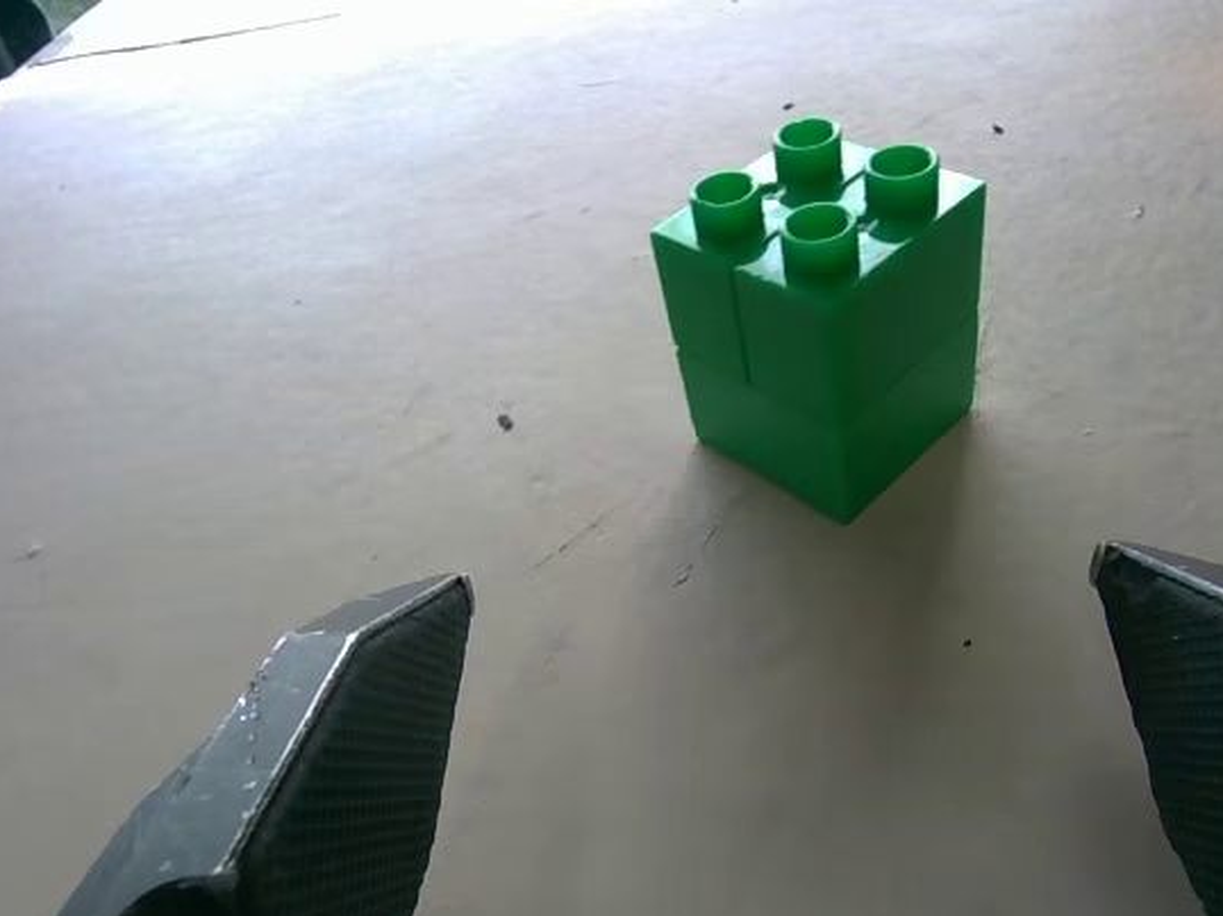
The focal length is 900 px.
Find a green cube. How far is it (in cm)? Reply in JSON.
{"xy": [817, 317], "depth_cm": 11.3}
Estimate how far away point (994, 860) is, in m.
0.099
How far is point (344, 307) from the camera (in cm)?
19.8
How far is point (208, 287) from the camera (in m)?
0.213
